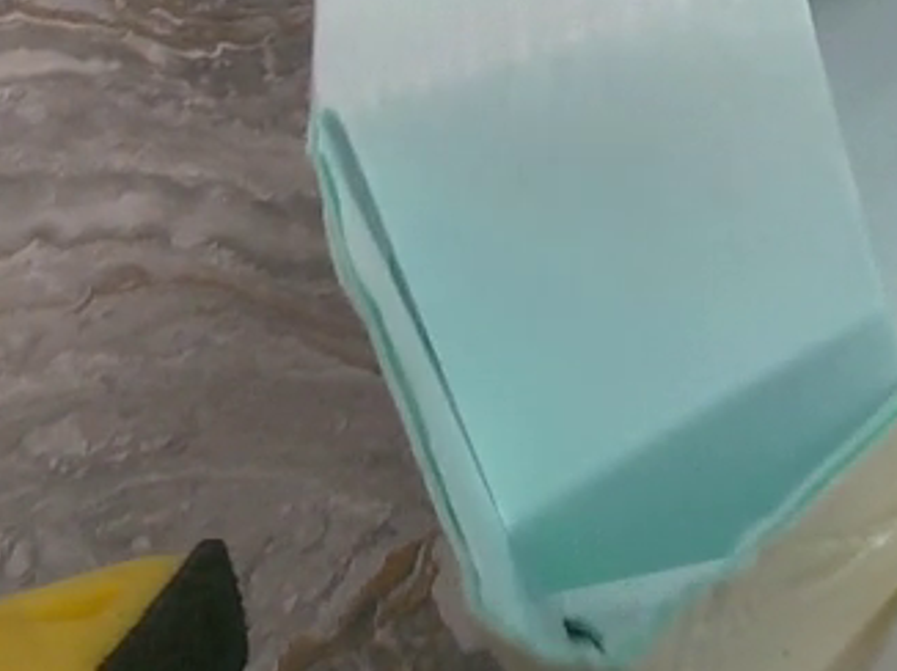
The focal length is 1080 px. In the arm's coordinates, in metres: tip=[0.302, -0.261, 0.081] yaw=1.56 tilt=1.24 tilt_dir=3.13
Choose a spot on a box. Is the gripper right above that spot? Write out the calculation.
Box: at (592, 182)
Spot straight below the gripper: (565, 616)
Gap right in the image ~ 0.003 m
Gap up in the image ~ 0.019 m
Image right, in the arm's axes = (cos(yaw), sin(yaw)) = (cos(1.56), sin(1.56)) = (0.011, 1.000)
Image up, in the arm's axes = (-sin(yaw), cos(yaw)) = (-1.000, 0.011)
Move = gap right * image right + gap up * image up = 0.003 * (0.011, 1.000) + 0.019 * (-1.000, 0.011) = (-0.019, 0.003) m
Target = tip + move = (0.302, -0.261) + (-0.019, 0.003) = (0.283, -0.258) m
Distance to move = sqrt((-0.019)**2 + 0.003**2) = 0.019 m
Lined up (within 0.02 m)? 0.019 < 0.02, so yes
